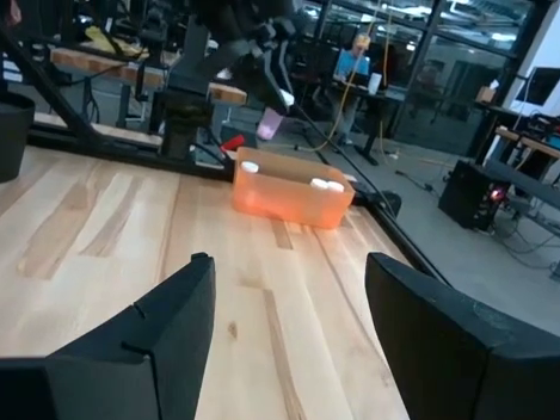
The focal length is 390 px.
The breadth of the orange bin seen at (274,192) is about 0.18 metres.
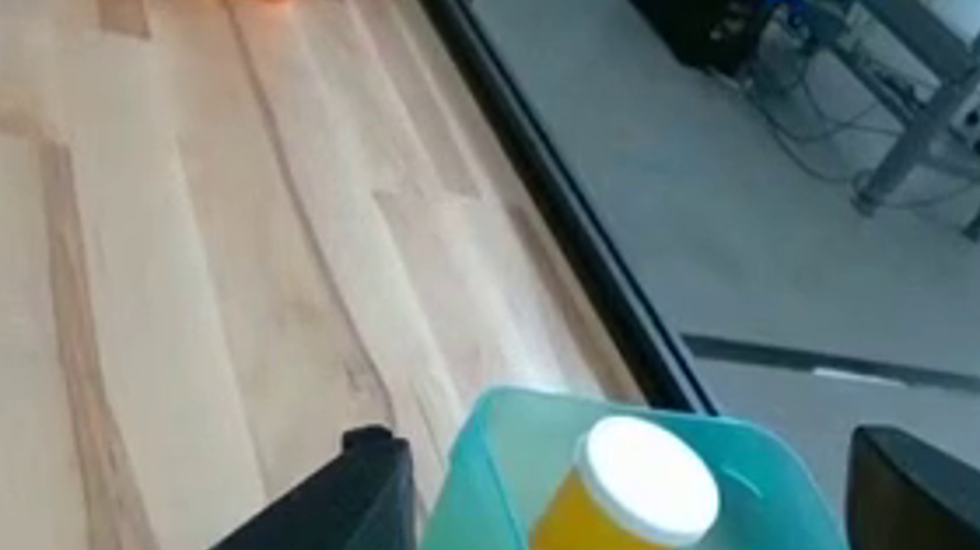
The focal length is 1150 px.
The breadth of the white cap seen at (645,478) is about 0.04 metres.
